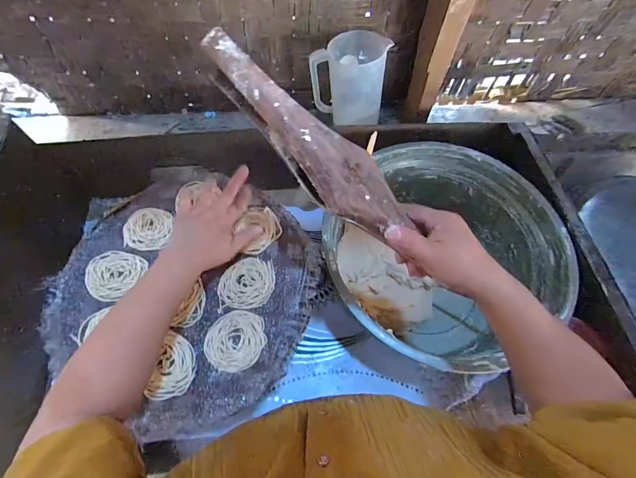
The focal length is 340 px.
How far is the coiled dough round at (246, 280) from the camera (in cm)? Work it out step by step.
Edges: (218, 284), (275, 284)
Actual span ≈ 8.0 cm
Apparent span = 275 − 218 = 57 px
Distance from the camera = focal length × actual span ÷ apparent span = 340 × 8.0 ÷ 57 = 47.7 cm
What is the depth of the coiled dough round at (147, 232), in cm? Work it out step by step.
Edges: (122, 229), (172, 229)
Actual span ≈ 7.4 cm
Apparent span = 172 − 122 = 50 px
Distance from the camera = focal length × actual span ÷ apparent span = 340 × 7.4 ÷ 50 = 50.3 cm
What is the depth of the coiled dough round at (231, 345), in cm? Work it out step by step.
Edges: (204, 341), (267, 341)
Actual span ≈ 8.2 cm
Apparent span = 267 − 204 = 63 px
Distance from the camera = focal length × actual span ÷ apparent span = 340 × 8.2 ÷ 63 = 44.3 cm
